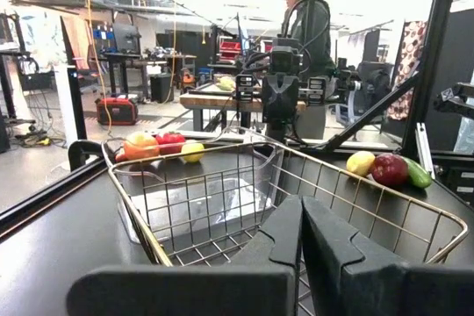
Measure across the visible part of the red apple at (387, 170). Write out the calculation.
Physical span ≈ 7.1 cm
Edges: (371, 170), (407, 170)
Apparent span = 407 - 371 = 36 px
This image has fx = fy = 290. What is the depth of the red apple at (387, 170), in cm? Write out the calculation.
Distance = focal length × physical span / apparent span = 290 × 7.1 / 36 = 57.2 cm
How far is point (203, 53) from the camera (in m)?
4.774
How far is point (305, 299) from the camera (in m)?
0.296
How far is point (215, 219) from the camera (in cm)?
43.5
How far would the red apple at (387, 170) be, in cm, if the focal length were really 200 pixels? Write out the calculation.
Distance = focal length × physical span / apparent span = 200 × 7.1 / 36 = 39.4 cm
